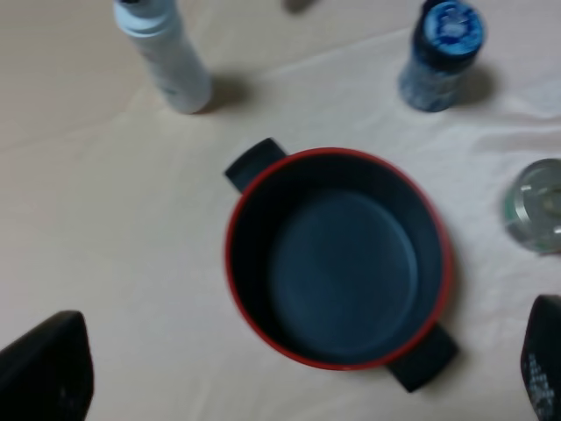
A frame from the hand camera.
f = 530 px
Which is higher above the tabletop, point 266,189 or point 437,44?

point 437,44

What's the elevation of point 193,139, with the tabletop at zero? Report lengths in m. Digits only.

0.000

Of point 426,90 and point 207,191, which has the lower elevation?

point 207,191

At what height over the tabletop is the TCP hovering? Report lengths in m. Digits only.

0.277

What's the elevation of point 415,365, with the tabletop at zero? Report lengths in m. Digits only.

0.065

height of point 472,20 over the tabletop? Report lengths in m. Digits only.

0.080

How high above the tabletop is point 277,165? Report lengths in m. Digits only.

0.069

